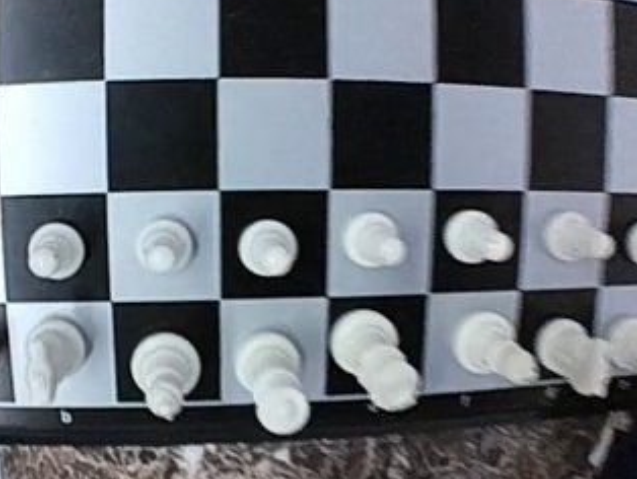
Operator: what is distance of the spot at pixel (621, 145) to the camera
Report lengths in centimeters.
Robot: 21.7
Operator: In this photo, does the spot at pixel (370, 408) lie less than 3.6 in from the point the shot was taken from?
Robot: no
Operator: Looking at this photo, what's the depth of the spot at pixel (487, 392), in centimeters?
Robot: 22.2
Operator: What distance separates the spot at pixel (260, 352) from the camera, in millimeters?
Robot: 194
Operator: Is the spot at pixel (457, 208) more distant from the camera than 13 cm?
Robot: yes
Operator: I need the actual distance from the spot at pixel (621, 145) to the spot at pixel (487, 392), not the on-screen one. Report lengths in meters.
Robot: 0.093
